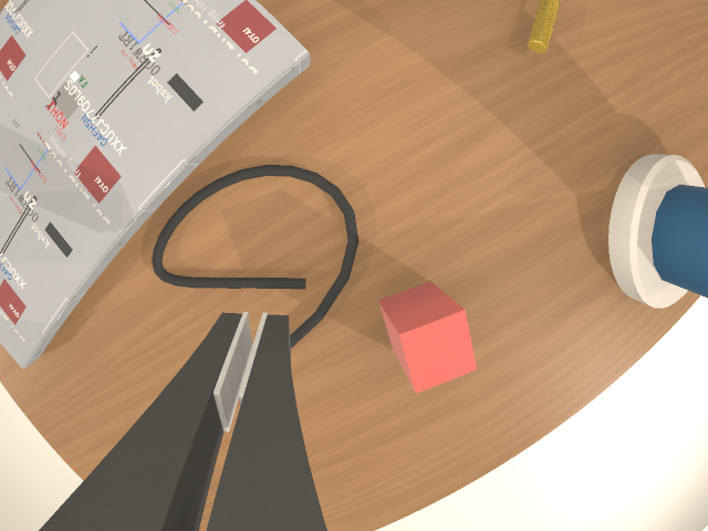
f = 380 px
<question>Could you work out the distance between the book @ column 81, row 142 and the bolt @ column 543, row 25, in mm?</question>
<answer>about 206 millimeters</answer>
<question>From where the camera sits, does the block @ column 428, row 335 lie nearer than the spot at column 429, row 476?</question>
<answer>yes</answer>
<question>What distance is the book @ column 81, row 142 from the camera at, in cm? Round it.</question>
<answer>about 12 centimeters</answer>
